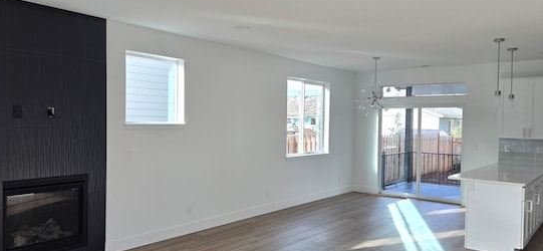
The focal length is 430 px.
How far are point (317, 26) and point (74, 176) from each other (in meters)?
3.02

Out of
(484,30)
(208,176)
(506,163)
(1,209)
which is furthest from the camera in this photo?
(506,163)

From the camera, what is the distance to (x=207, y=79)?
5720 mm

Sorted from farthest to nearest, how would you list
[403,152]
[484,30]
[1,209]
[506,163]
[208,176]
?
[403,152] > [506,163] > [208,176] > [484,30] > [1,209]

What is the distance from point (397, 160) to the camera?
8.58m

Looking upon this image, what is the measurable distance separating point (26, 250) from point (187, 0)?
2.78 meters

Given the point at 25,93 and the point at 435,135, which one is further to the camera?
the point at 435,135

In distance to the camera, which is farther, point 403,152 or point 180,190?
point 403,152

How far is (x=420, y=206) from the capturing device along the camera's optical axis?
296 inches

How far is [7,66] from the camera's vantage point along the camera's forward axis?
3.85m

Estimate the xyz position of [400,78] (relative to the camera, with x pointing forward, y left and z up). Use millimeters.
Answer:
(8326, -2543, 916)

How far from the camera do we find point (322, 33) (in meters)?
5.10

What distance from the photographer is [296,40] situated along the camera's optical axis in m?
5.55

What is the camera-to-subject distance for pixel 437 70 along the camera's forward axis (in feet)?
26.0

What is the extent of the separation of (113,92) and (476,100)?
6046mm

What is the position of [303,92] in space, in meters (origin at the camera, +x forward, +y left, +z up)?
(7.69, -0.58, 0.59)

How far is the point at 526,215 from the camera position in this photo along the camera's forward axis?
186 inches

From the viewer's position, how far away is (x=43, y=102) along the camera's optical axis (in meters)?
4.10

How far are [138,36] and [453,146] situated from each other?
19.4 feet

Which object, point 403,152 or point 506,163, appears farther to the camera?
point 403,152

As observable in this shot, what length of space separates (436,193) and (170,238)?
5.25 meters

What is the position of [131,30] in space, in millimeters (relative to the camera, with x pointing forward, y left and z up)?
(4827, 1566, 1064)

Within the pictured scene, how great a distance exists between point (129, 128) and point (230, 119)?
5.37 ft
